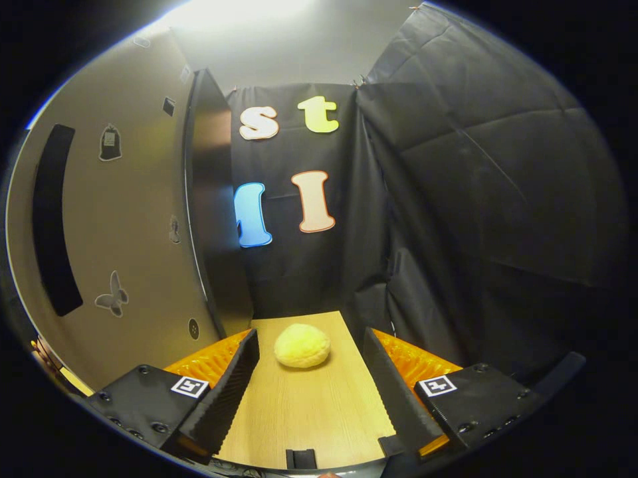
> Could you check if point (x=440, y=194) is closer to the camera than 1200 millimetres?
Yes
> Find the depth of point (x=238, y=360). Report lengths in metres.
Approximately 0.095 metres
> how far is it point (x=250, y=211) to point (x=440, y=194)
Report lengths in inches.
Approximately 27.6 inches
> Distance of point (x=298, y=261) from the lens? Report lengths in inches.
Approximately 36.0 inches
